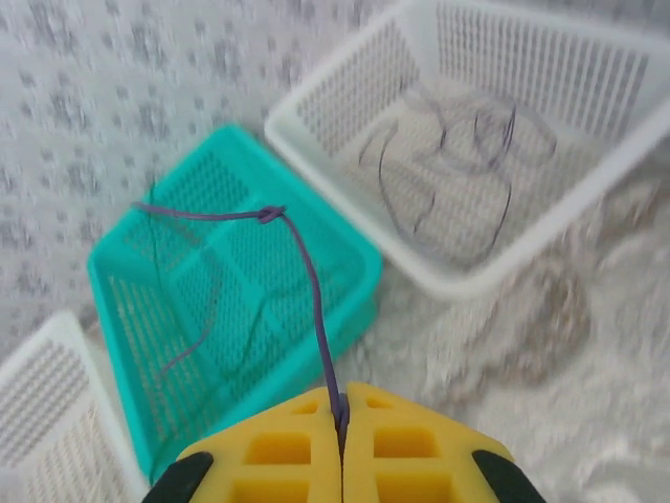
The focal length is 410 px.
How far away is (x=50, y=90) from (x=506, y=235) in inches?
19.55

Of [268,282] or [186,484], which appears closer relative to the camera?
[186,484]

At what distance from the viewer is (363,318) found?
1.241 ft

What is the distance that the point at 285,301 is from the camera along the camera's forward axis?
1.563ft

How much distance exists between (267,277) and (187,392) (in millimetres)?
158

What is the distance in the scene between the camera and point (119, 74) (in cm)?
45.1

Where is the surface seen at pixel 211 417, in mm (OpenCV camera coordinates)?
(-125, 166, 409)

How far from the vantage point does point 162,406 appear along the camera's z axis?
0.385 metres

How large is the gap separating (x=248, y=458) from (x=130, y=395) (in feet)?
1.192

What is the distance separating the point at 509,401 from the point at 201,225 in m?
0.443

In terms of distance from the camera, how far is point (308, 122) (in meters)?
0.510

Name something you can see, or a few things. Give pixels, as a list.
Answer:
- thin purple cable (318, 315)
- small knot (273, 215)

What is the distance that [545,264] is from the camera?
36.9 cm

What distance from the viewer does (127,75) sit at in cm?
45.5

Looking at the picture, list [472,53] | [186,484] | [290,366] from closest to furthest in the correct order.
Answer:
[186,484]
[290,366]
[472,53]

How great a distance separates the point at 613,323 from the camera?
32.2 cm

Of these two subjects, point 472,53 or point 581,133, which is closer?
point 581,133

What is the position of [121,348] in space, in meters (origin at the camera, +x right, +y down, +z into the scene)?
(-0.219, 0.098, 0.415)
